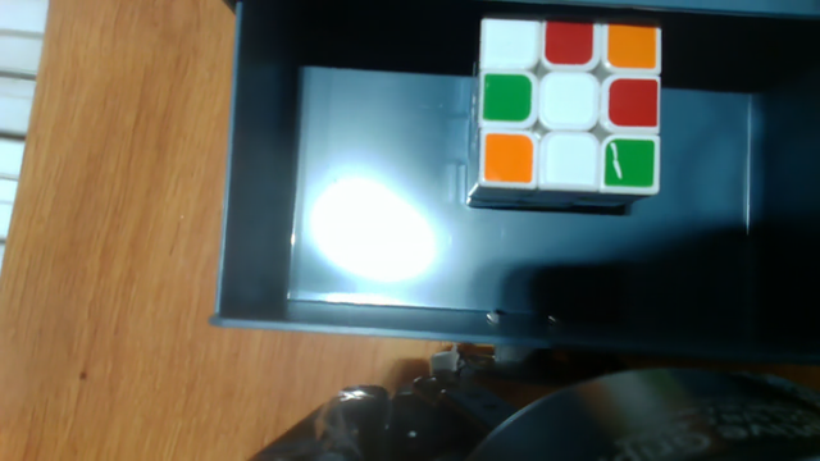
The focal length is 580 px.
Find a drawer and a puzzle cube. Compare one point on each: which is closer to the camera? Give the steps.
Drawer: pixel (263, 179), depth ≈ 21.1 cm
Puzzle cube: pixel (569, 109), depth ≈ 19.0 cm
Depths: 19.0 < 21.1
Closer: puzzle cube
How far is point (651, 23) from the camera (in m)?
0.193
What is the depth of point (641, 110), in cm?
19.0
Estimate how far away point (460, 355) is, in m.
0.228
